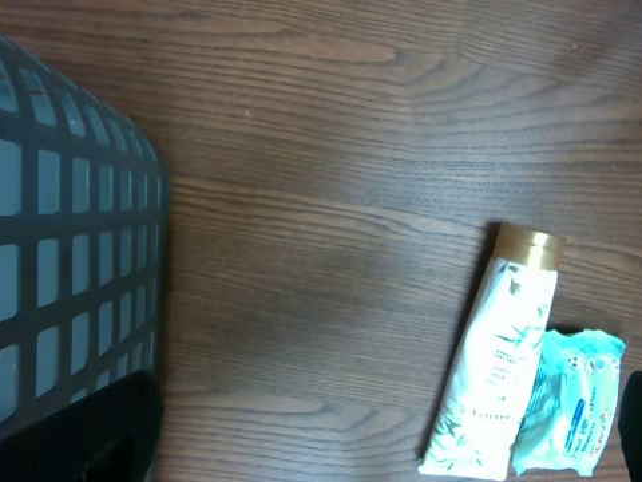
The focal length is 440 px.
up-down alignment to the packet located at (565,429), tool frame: 20.1 centimeters down
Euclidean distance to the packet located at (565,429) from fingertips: 29.3 centimeters
